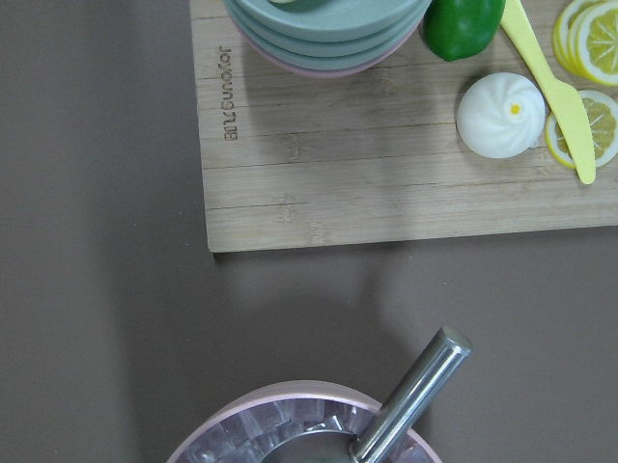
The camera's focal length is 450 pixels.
Tell me the distance from the viewpoint to the point at x=141, y=310.
=> 35.6 cm.
Tell me the distance from the viewpoint to the point at x=127, y=284.
=> 35.5 cm.
Tell me the distance from the viewpoint to the point at x=440, y=435.
=> 35.5 cm.
Tell me the distance from the viewpoint to the point at x=519, y=289.
=> 34.8 cm.
Tell me the distance from the viewpoint to the point at x=155, y=150.
=> 34.9 cm.
